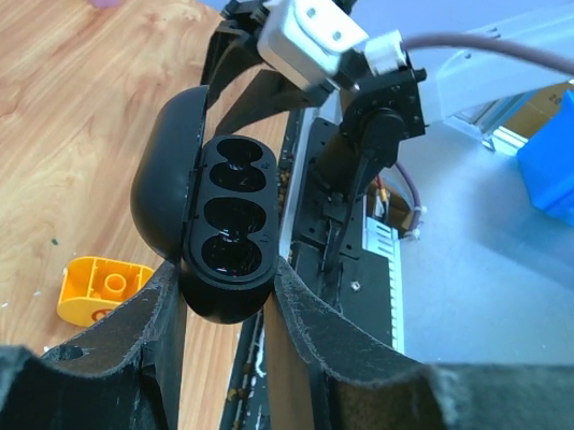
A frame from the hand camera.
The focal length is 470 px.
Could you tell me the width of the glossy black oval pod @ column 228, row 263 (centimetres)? 2.3
